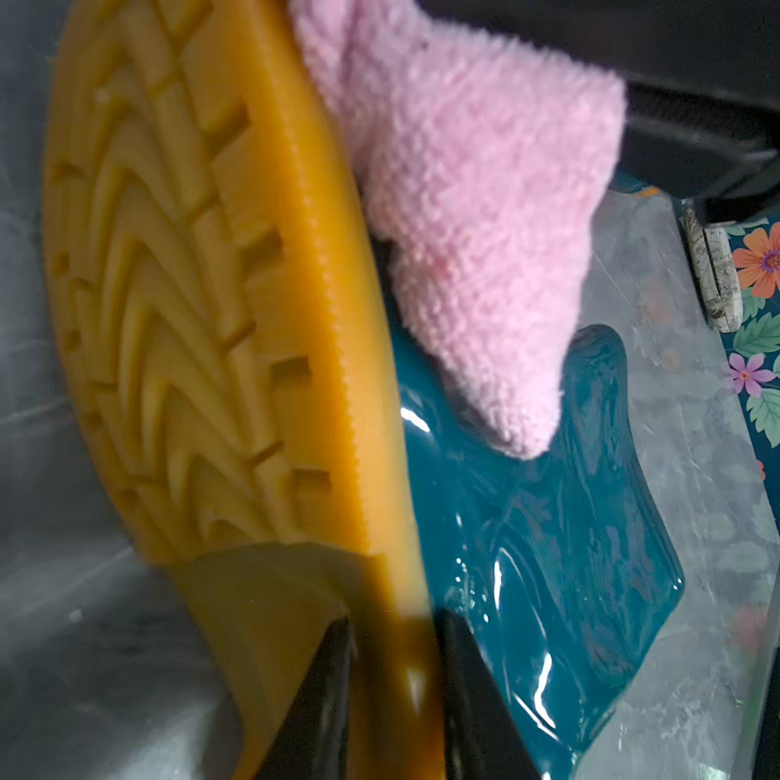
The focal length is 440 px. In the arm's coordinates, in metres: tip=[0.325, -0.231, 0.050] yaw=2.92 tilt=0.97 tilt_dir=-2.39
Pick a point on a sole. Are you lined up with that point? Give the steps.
Sole: pixel (203, 303)
Going straight down, the gripper lands at: (318, 610)
Gap right in the picture ≈ -0.053 m
Gap up in the picture ≈ 0.050 m
Picture right, in the arm's axes = (cos(yaw), sin(yaw)) = (cos(2.92), sin(2.92)) = (-0.976, 0.220)
Picture up, in the arm's axes = (-sin(yaw), cos(yaw)) = (-0.220, -0.976)
Move = gap right × picture right + gap up × picture up = -0.053 × (-0.976, 0.220) + 0.050 × (-0.220, -0.976) = (0.041, -0.060) m
Goal = tip + move = (0.325, -0.231) + (0.041, -0.060) = (0.366, -0.291) m
Length of the move = √(0.041² + (-0.060)²) = 0.073 m
Lined up (within 0.02 m)? 0.073 ≥ 0.02, so no
